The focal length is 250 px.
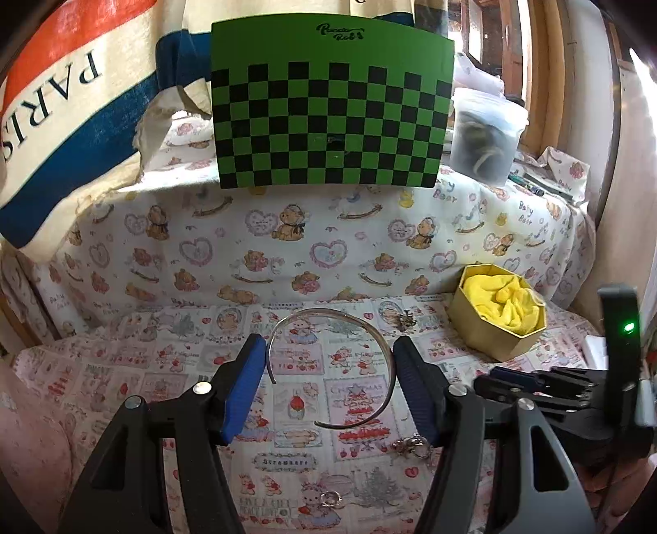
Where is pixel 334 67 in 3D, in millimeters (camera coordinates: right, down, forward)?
(4, -133, 122)

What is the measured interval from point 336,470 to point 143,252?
263mm

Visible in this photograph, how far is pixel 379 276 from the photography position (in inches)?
10.62

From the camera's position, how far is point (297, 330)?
0.241 m

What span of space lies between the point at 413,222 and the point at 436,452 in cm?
20.4

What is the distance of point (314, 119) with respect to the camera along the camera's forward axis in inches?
5.72

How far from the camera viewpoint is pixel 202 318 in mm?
245

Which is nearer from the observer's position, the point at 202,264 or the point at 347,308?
the point at 202,264

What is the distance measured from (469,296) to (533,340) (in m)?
0.093

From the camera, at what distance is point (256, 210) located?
0.203 m

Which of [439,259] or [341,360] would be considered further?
[439,259]

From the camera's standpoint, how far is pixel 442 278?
28.0 cm

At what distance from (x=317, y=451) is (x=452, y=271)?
24.0 centimetres

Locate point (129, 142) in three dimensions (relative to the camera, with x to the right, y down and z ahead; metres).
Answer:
(-0.178, -0.120, 0.152)

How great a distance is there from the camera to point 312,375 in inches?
7.92

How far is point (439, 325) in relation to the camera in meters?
0.251
